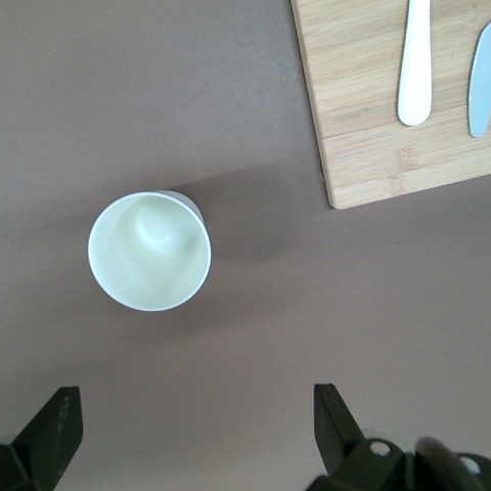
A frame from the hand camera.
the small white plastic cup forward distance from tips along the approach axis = 16.6cm
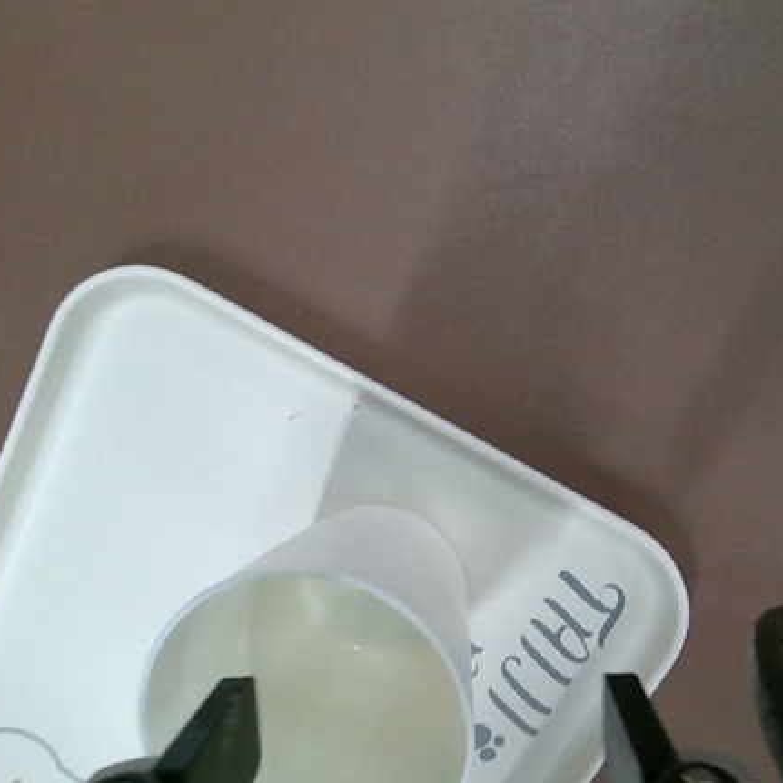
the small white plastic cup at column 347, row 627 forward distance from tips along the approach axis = 6.9cm
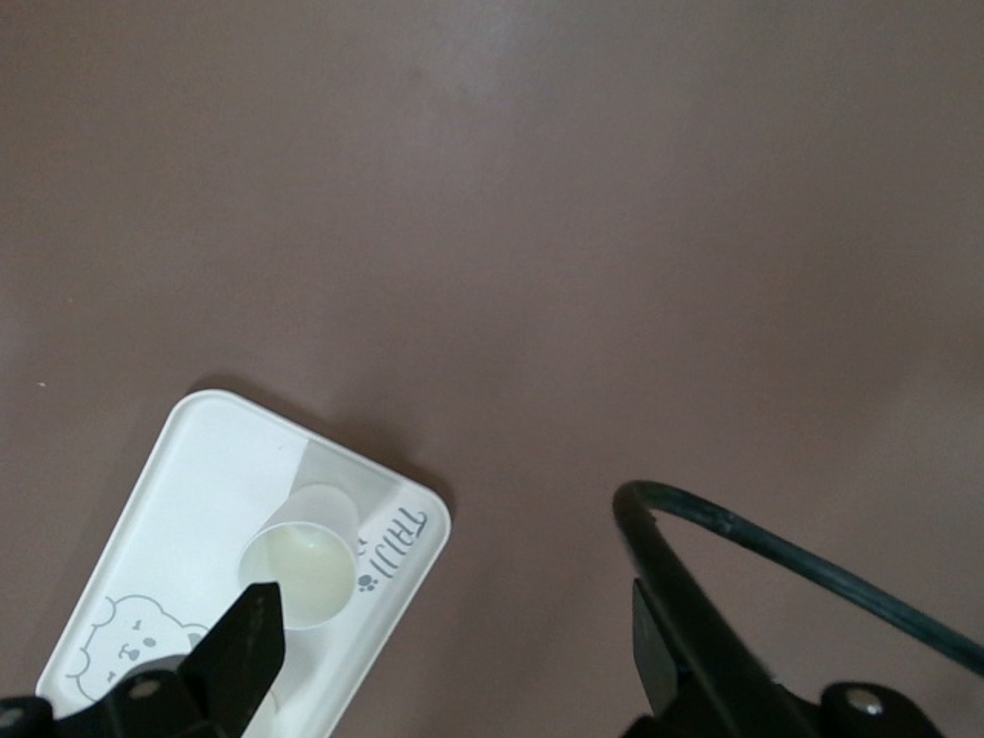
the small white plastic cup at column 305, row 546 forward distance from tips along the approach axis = 22.6cm
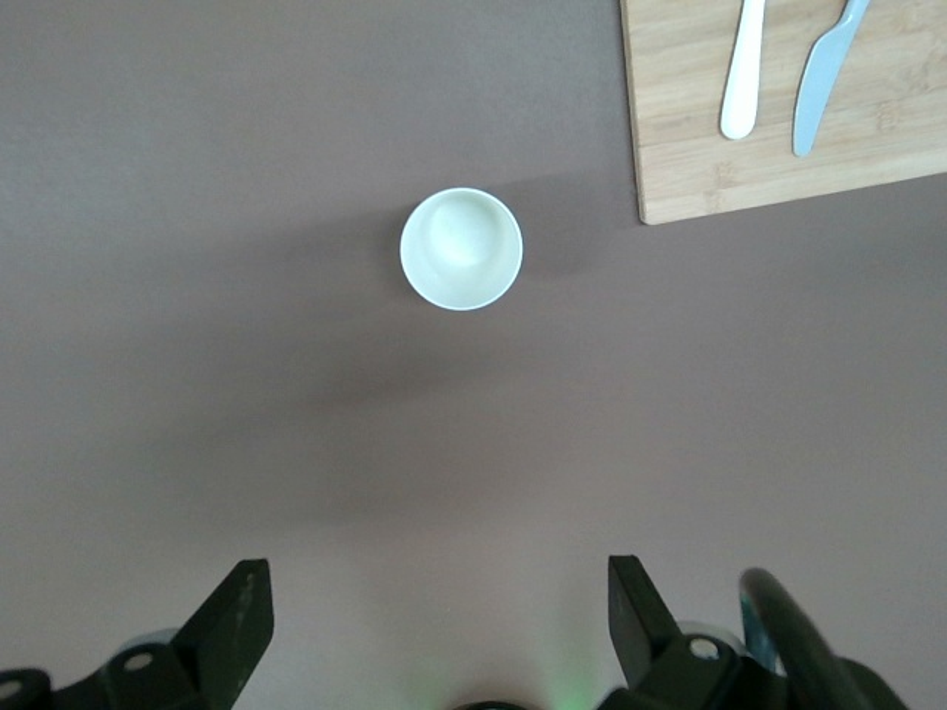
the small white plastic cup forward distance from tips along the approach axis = 28.6cm
